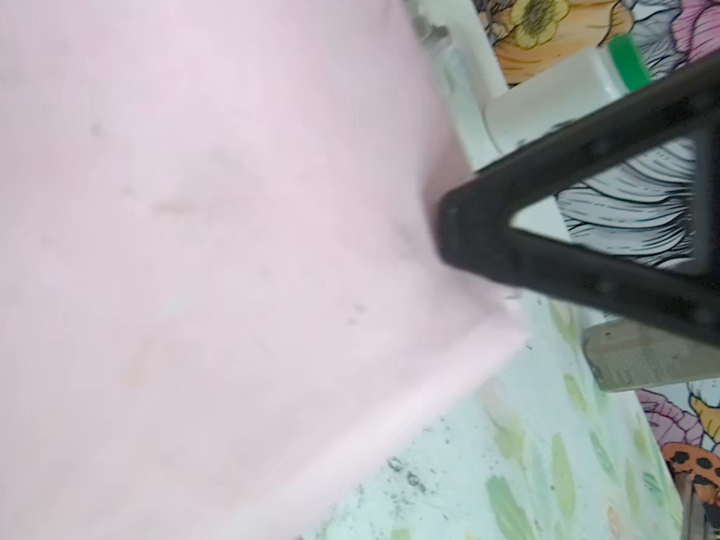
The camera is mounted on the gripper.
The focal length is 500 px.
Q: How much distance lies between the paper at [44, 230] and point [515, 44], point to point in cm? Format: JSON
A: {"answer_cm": 67.9}
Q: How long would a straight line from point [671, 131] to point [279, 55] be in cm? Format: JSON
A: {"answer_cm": 7.5}
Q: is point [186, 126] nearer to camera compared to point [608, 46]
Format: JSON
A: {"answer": true}
